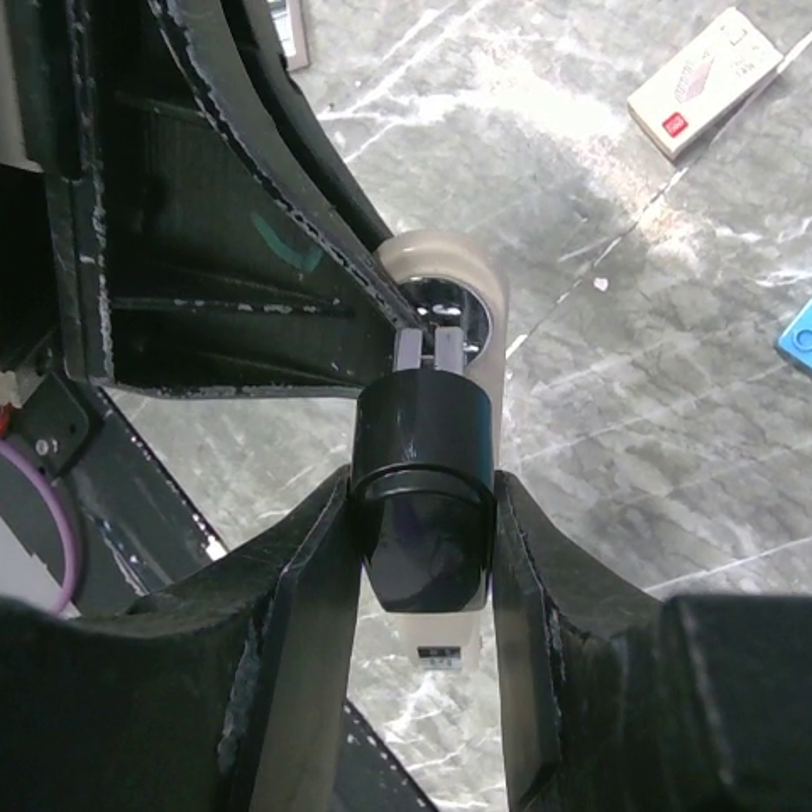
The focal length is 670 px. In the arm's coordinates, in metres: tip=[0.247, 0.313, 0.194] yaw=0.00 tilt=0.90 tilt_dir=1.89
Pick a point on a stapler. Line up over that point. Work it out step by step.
Stapler: pixel (425, 444)
Where the gripper would land: (579, 428)
Error right in the picture ~ 0.012 m, ignoring height (the point only appears left of the landing spot because of the viewpoint)
Error up in the picture ~ 0.012 m, ignoring height (the point only appears below the landing spot because of the viewpoint)
Picture right, in the arm's axes = (cos(yaw), sin(yaw)) = (cos(0.00), sin(0.00)) = (1.000, 0.000)
Picture up, in the arm's axes = (-sin(yaw), cos(yaw)) = (0.000, 1.000)
Move = error right * picture right + error up * picture up = 0.012 * (1.000, 0.000) + 0.012 * (0.000, 1.000) = (0.012, 0.012) m
Goal = tip + move = (0.247, 0.313) + (0.012, 0.012) = (0.259, 0.325) m
Length of the move = sqrt(0.012**2 + 0.012**2) = 0.017 m
Lined up already (within 0.02 m)? 0.017 < 0.02, so yes
